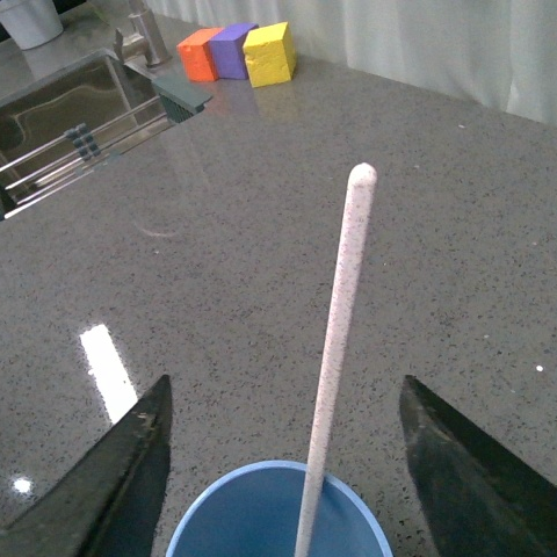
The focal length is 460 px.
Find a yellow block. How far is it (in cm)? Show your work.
Location: (269, 52)
Endpoints: (263, 27), (276, 82)
Apparent span = √((276 - 263)² + (82 - 27)²) = 57 px
Physical span ≈ 7.9 cm
Distance = focal length × physical span / apparent span = 460 × 7.9 / 57 = 63.8 cm
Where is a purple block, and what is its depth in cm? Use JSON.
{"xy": [225, 45], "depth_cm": 68.3}
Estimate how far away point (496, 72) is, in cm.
45.7
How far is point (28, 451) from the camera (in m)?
0.342
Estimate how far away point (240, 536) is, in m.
0.190
